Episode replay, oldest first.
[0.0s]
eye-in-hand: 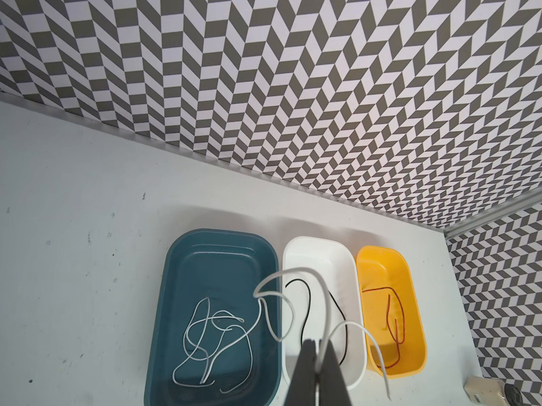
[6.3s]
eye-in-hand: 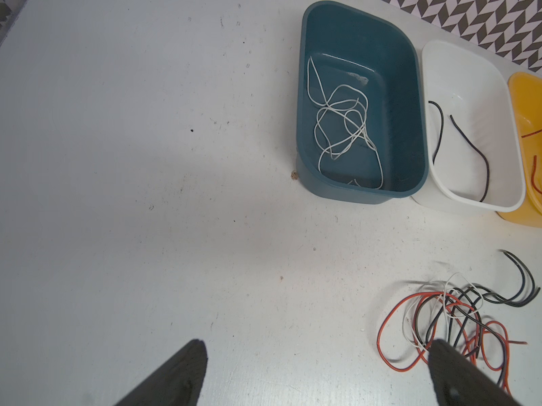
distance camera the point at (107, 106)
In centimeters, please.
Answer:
About 31.0 centimetres.
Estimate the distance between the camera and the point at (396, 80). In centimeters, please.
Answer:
It's 33.1 centimetres away.
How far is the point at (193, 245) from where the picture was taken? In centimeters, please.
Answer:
I'd estimate 26.7 centimetres.
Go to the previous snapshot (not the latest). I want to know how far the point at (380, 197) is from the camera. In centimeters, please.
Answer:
Estimated at 62.3 centimetres.
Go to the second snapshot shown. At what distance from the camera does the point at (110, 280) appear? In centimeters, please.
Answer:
Close to 24.8 centimetres.
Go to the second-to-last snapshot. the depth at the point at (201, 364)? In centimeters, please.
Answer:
The point at (201, 364) sits about 35.5 centimetres away.
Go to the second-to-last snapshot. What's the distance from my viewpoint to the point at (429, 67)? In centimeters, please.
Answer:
It's about 34.5 centimetres away.
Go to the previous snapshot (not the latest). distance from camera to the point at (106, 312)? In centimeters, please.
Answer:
That's 36.4 centimetres.
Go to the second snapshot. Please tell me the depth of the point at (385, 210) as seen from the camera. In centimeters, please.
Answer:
30.9 centimetres from the camera.
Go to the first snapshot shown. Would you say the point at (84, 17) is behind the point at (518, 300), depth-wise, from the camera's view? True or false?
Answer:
false
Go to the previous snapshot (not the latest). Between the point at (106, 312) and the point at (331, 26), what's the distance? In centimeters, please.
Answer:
Around 50.3 centimetres, point to point.
